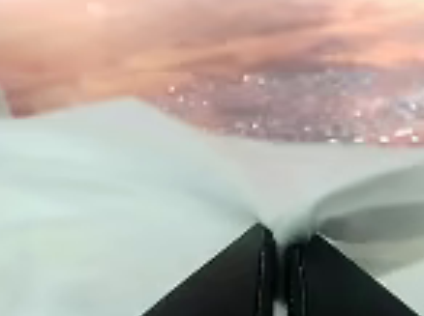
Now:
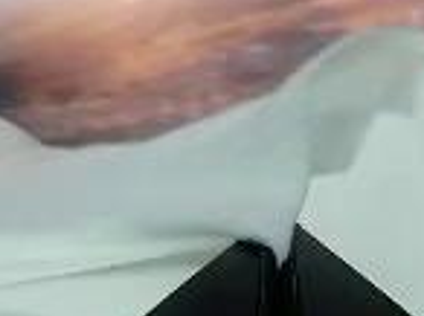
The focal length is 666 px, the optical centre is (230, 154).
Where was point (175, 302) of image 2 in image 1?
on the gripper
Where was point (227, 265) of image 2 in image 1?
on the gripper
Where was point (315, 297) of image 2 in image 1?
on the gripper
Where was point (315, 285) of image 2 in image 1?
on the gripper
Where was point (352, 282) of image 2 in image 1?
on the gripper
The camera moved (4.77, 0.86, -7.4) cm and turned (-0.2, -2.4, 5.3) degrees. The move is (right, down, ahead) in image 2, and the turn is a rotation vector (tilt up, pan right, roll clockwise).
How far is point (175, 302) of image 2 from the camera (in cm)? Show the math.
In image 1: it moves with the camera, so can't triangulate
Estimated depth ≈ 12.3 cm
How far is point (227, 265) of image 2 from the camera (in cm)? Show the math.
In image 1: it moves with the camera, so can't triangulate
Estimated depth ≈ 14.4 cm
